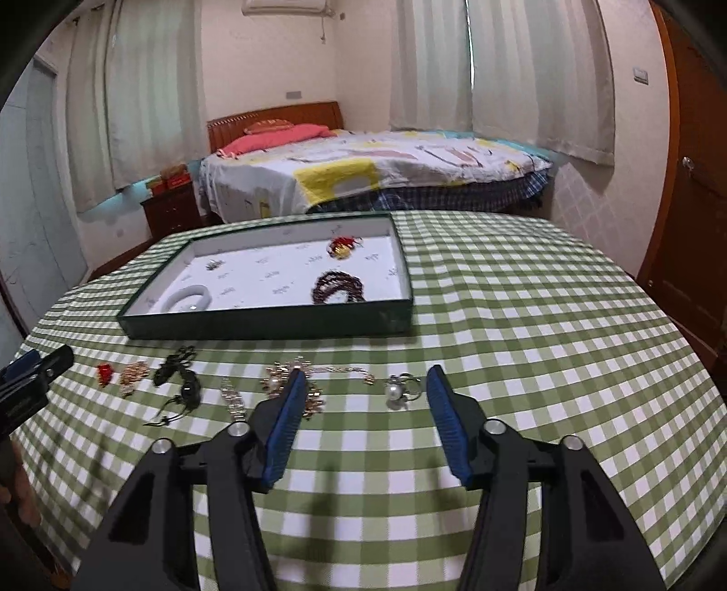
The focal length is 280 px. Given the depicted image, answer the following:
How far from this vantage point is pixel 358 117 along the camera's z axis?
2286 mm

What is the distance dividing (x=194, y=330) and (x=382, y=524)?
0.228 m

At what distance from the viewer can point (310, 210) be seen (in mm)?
566

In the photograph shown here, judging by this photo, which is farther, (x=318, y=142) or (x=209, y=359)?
(x=318, y=142)

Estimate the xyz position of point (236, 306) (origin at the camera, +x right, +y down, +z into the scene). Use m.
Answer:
(-0.142, 0.001, 0.279)

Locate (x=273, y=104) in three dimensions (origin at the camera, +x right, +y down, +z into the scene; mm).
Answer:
(-898, -1928, 2059)

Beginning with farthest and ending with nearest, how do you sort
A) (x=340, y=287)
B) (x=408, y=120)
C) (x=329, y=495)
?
1. (x=408, y=120)
2. (x=340, y=287)
3. (x=329, y=495)

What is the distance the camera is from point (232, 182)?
99.8cm

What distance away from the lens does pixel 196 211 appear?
1.820 meters

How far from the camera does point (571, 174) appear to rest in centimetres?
111.6

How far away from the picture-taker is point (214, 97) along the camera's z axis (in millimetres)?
1674

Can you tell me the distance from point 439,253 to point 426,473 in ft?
0.894

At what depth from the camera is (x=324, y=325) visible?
22.6cm

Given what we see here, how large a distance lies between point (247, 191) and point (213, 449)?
0.950 meters

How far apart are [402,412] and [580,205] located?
1.658 meters

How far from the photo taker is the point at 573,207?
47.19 inches

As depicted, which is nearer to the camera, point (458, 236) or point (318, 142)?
point (458, 236)

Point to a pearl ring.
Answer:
(400, 391)
